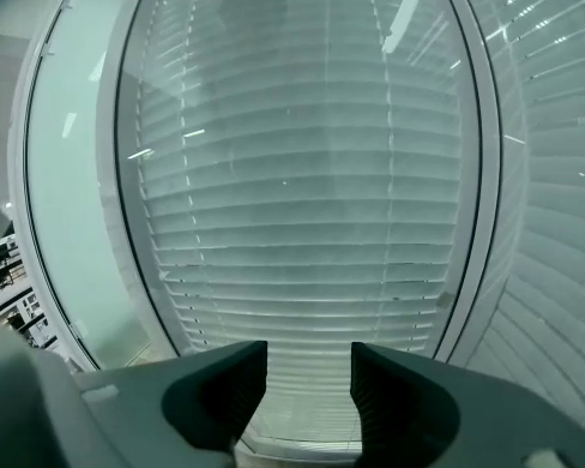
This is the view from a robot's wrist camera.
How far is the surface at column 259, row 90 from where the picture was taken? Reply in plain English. The distance between the camera and the surface at column 259, row 90 comes out to 6.3 inches.
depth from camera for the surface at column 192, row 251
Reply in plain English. The estimated depth of the surface at column 192, row 251 from the camera is 8.3 inches.
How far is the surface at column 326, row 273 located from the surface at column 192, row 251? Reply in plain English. The distance from the surface at column 326, row 273 to the surface at column 192, row 251 is 6.4 inches.
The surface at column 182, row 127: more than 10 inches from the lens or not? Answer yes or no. No.
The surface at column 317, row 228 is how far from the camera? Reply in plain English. The surface at column 317, row 228 lies at roughly 7.2 inches from the camera.
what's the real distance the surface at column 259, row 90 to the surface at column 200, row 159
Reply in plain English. The vector from the surface at column 259, row 90 to the surface at column 200, row 159 has a length of 3.6 inches.
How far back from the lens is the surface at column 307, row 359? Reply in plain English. The distance from the camera to the surface at column 307, row 359 is 8.9 inches.
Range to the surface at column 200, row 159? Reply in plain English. Looking through the camera, the surface at column 200, row 159 is about 7.2 inches away.
